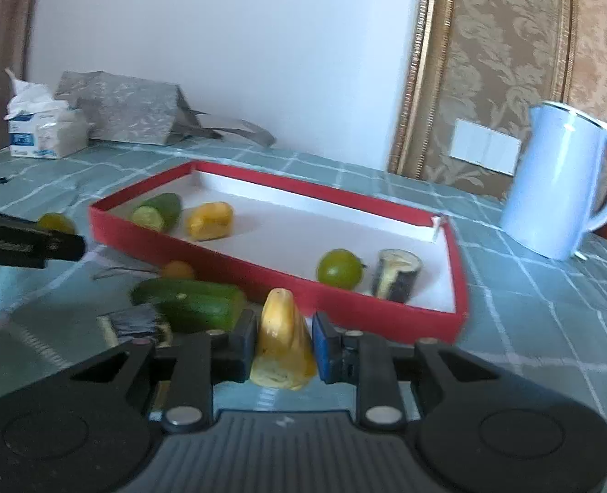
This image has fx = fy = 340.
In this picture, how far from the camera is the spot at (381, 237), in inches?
14.6 in.
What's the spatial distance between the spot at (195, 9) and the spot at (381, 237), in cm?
78.5 cm.
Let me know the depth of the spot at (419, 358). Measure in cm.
8.5 cm.
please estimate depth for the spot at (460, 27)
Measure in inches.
22.6 in.
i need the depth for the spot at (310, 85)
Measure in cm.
76.6 cm.
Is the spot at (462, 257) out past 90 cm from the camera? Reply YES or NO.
NO.
